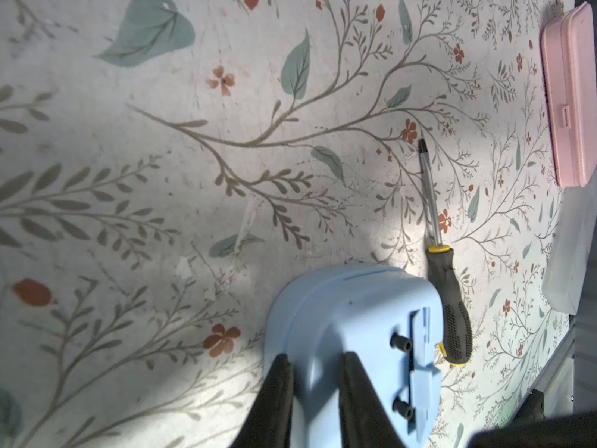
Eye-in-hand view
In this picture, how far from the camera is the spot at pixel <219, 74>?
10 cm, roughly.
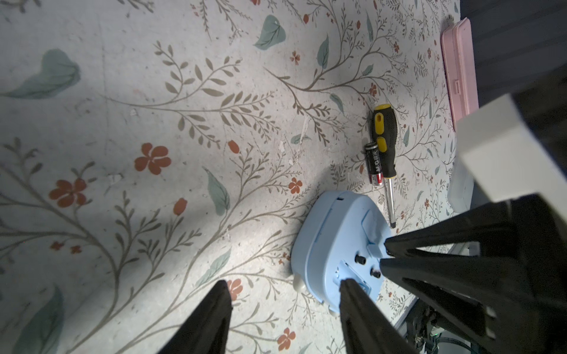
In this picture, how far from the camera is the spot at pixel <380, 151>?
24 cm, roughly.
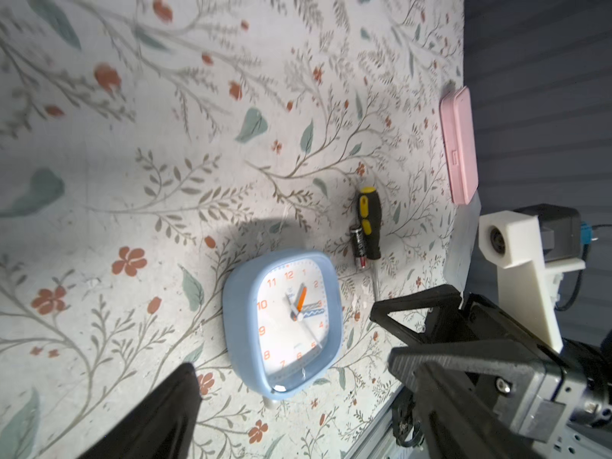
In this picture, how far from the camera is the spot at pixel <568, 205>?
50 cm, roughly.
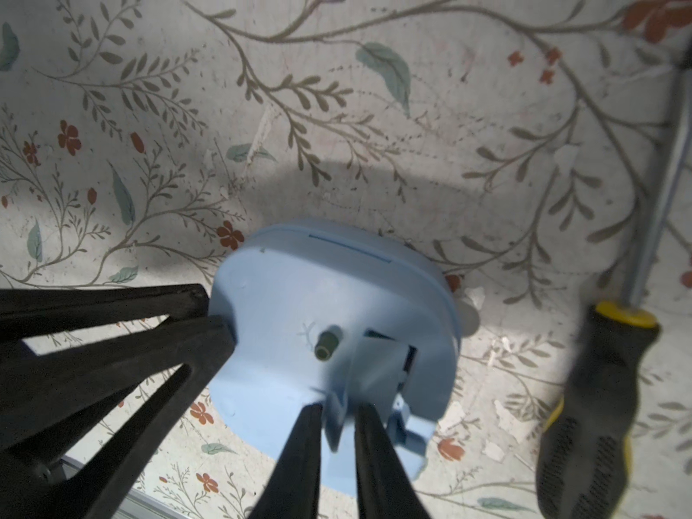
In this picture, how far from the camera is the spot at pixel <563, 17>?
9 cm, roughly.
